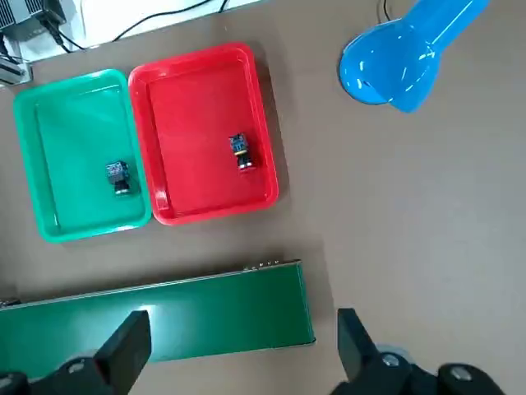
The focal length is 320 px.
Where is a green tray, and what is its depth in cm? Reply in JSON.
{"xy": [76, 127], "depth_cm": 69.2}
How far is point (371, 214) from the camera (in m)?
0.640
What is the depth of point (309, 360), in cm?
66.6
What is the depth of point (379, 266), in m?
0.643
